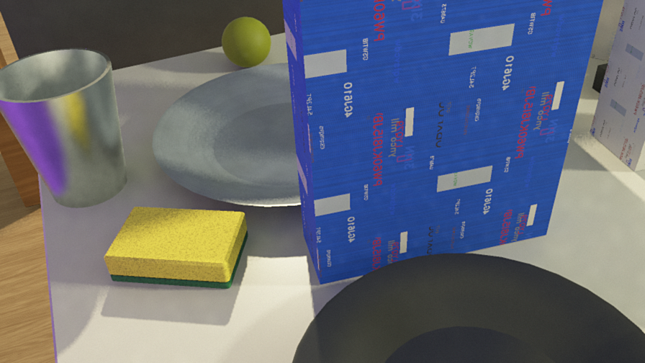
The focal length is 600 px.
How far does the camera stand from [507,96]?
0.364 meters

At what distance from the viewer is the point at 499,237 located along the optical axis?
0.438m

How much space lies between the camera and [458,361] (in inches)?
14.23

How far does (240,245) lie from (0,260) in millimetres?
1242

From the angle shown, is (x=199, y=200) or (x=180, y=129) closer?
(x=199, y=200)

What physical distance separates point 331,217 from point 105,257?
0.542 ft

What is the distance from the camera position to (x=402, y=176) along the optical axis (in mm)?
381

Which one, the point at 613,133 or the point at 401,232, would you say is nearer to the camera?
the point at 401,232

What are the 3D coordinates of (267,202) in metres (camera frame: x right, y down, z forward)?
(-0.043, 0.016, 0.464)

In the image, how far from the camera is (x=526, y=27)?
1.110 ft

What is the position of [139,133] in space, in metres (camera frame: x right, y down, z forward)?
(-0.183, -0.048, 0.595)

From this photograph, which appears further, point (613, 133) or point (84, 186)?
point (613, 133)

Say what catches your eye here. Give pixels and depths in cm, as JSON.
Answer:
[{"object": "cup", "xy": [67, 123], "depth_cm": 44.6}, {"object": "ball", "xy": [246, 42], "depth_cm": 66.0}, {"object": "sponge", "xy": [178, 247], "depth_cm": 42.3}]

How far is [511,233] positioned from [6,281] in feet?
4.281

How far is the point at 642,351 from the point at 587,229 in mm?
130

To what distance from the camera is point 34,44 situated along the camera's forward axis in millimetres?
748

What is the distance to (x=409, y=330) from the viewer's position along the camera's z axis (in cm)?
37.9

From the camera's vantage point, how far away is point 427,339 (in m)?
0.375
